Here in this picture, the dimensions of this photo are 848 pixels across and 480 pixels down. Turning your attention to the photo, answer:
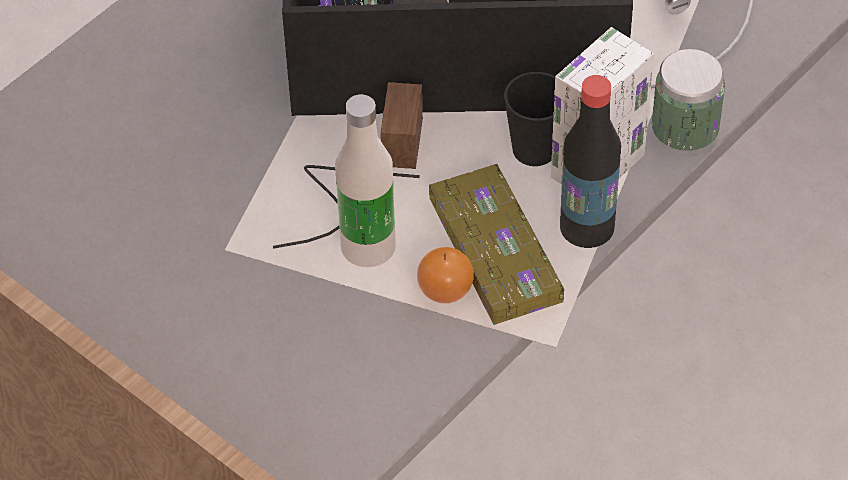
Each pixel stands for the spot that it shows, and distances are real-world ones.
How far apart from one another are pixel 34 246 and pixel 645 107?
0.68m

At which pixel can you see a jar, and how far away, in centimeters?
(688, 100), 250.7 centimeters

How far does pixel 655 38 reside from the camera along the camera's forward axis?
2.68 m

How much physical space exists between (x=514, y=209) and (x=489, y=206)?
2.7cm

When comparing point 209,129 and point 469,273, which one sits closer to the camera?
point 469,273

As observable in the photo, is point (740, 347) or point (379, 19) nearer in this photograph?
point (379, 19)

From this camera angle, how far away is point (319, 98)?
2593mm

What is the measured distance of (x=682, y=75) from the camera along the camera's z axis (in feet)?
8.26

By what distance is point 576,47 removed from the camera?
2.53 metres

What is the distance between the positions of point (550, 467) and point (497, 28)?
1.09 metres

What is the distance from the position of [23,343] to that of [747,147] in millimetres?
1745

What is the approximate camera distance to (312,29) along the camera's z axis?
2503mm

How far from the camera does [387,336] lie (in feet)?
7.96

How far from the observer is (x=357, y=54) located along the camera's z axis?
2536 millimetres

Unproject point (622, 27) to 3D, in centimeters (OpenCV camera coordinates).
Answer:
(21.7, -23.3, 250.9)

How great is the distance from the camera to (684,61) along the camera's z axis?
99.64 inches

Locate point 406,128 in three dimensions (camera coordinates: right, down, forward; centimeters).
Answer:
(-1.9, -12.3, 252.3)

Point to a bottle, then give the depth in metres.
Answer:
(591, 169), 2.387 metres
